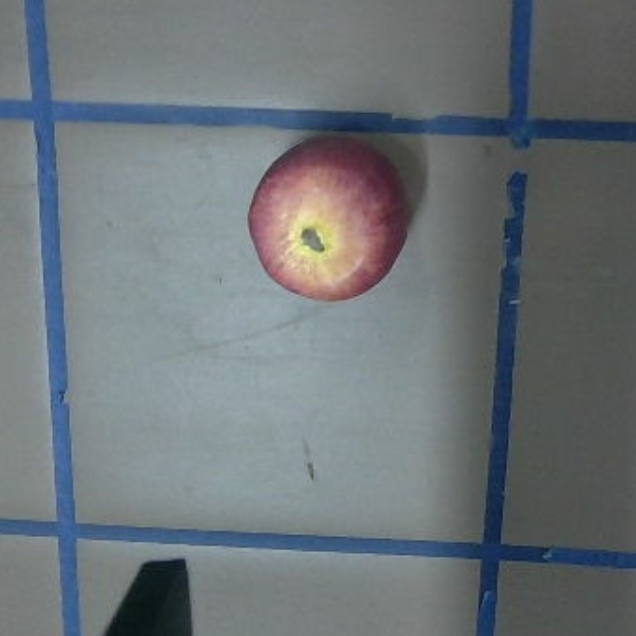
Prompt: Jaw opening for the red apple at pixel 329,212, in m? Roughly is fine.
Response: 0.07 m.

